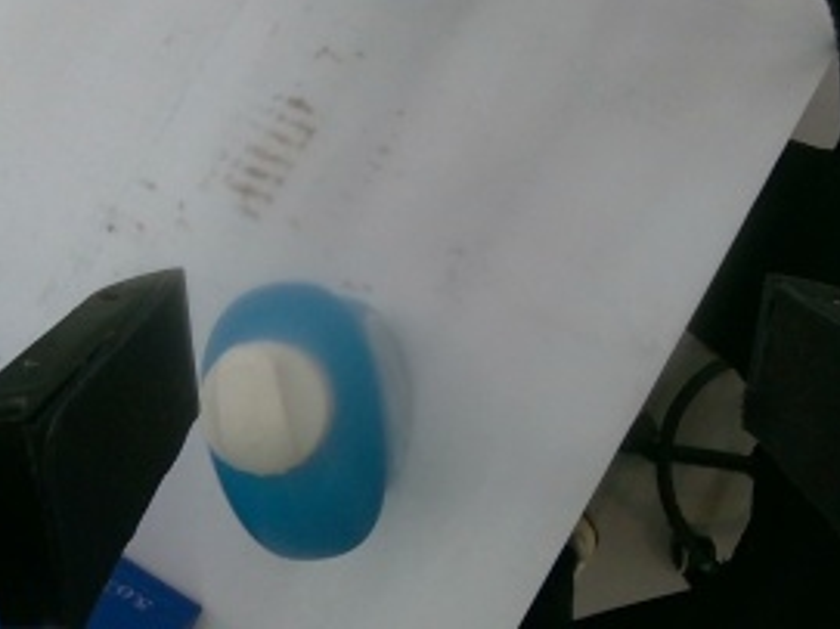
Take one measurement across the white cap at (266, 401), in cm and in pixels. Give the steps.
Physical span ≈ 3.2 cm
Edge pixels: (266, 342), (266, 472)
Apparent span = 472 - 342 = 130 px
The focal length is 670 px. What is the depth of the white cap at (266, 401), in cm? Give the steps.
Depth = focal length * physical span / apparent span = 670 * 3.2 / 130 = 16.5 cm
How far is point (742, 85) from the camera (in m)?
0.362
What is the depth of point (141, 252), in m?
0.369
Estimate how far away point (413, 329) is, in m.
0.355
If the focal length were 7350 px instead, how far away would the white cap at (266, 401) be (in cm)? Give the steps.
Depth = focal length * physical span / apparent span = 7350 * 3.2 / 130 = 180.9 cm
